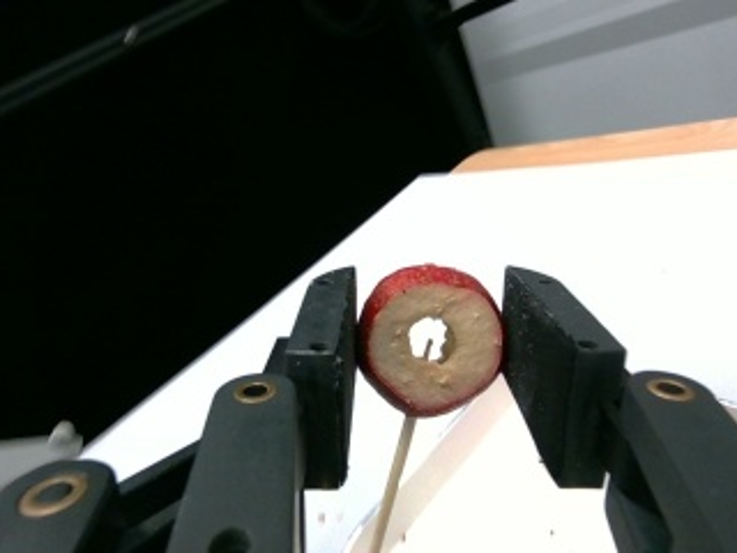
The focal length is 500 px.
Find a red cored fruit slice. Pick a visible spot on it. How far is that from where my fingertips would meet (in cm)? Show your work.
Where the fingertips would meet: at (425, 305), depth ≈ 11.2 cm
Red cored fruit slice: at (424, 385), depth ≈ 8.2 cm
Forward = object depth - fingertip depth = 8.2 - 11.2 = -3.0 cm
Right of the fingertips ≈ -0.2 cm
Down from the fingertips ≈ 1.1 cm
Distance = √(forward² + right² + down²) = √((-3.0)² + (-0.2)² + 1.1²) = 3.2 cm
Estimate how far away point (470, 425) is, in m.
0.246
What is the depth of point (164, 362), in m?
1.232
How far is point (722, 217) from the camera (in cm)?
29.7
